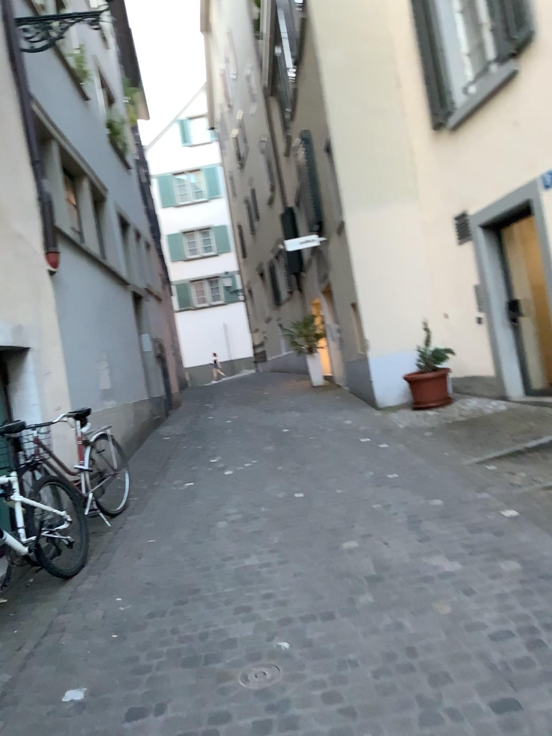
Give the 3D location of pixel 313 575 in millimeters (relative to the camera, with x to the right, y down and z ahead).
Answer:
(207, 1150, 3273)

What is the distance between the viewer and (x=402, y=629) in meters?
2.59

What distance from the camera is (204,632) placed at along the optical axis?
9.27 feet

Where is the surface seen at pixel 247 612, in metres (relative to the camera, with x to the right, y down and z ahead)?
(-0.13, 1.22, 2.96)

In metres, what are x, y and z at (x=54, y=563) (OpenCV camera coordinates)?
(-1.35, 1.25, 3.77)

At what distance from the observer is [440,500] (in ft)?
13.5

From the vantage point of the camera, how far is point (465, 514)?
12.5ft

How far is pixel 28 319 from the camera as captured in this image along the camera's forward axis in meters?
4.68

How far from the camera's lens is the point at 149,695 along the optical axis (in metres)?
2.40

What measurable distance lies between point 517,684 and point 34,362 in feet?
12.8

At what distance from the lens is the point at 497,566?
3.04 metres

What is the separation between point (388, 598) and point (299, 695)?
0.77m

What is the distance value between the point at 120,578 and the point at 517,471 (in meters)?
2.86

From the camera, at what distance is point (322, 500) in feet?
15.0

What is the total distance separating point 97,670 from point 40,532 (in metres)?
1.20

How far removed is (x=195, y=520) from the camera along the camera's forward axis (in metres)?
4.59
